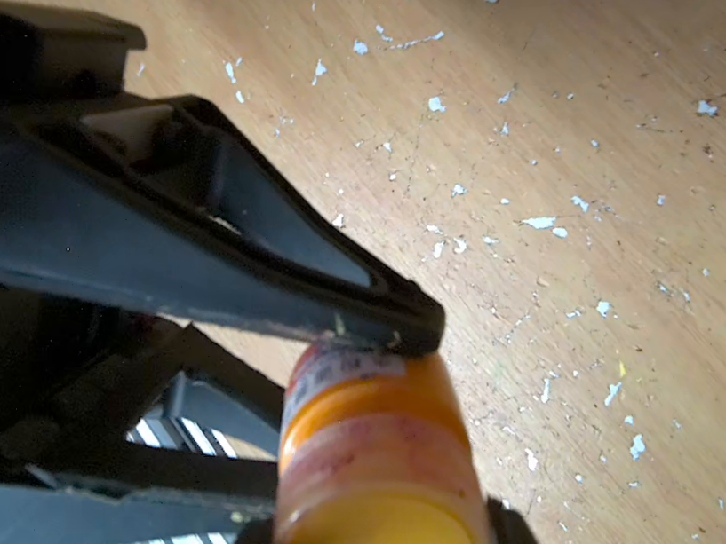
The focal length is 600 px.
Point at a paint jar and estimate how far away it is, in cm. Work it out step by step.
Position in the image: (383, 540)
Edges: (277, 490), (482, 503)
Size in the image = √((482 − 277)² + (503 − 490)²) = 205 px
Actual size ≈ 2.9 cm
Distance = focal length × actual size / size in the image = 600 × 2.9 / 205 = 8.5 cm
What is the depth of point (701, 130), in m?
0.244
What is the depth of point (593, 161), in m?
0.263
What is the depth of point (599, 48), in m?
0.256
